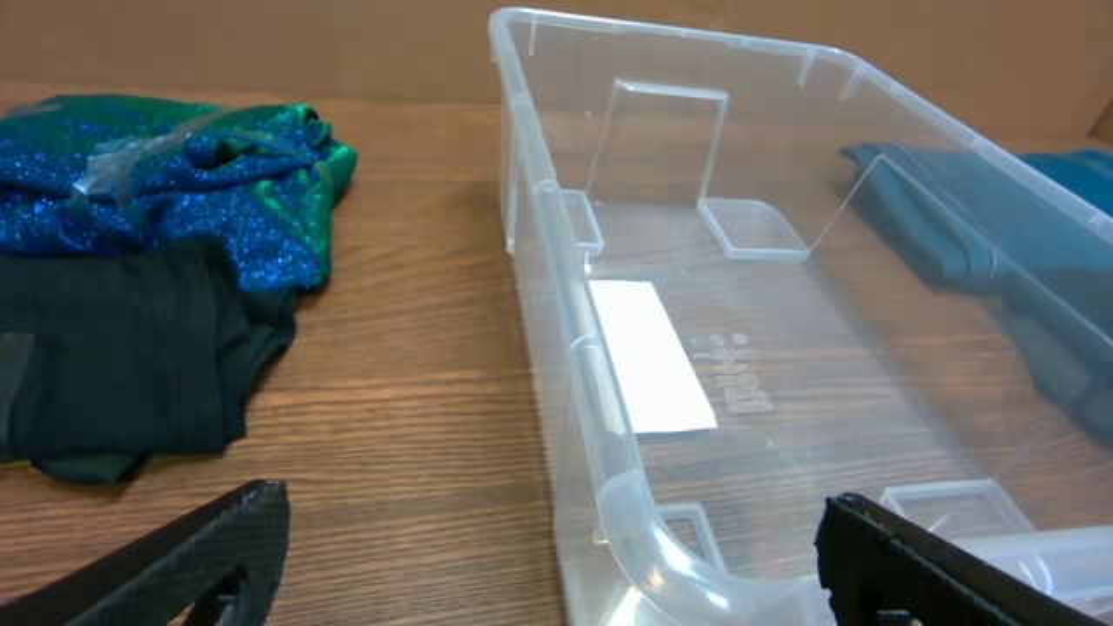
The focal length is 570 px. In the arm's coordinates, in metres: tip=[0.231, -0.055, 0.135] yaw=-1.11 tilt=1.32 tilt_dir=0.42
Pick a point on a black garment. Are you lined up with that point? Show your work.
Black garment: at (157, 341)
Spot straight below the gripper: below the image
Gap right in the image ≈ -0.164 m
Gap up in the image ≈ 0.133 m
Image right, in the arm's axes = (cos(yaw), sin(yaw)) = (cos(-1.11), sin(-1.11)) = (0.445, -0.896)
Image up, in the arm's axes = (-sin(yaw), cos(yaw)) = (0.896, 0.445)
Move = gap right * image right + gap up * image up = -0.164 * (0.445, -0.896) + 0.133 * (0.896, 0.445) = (0.046, 0.206) m
Goal = tip + move = (0.231, -0.055) + (0.046, 0.206) = (0.277, 0.151) m
Length of the move = sqrt(0.046^2 + 0.206^2) = 0.211 m
Lined up (within 0.02 m)? 0.211 >= 0.02, so no
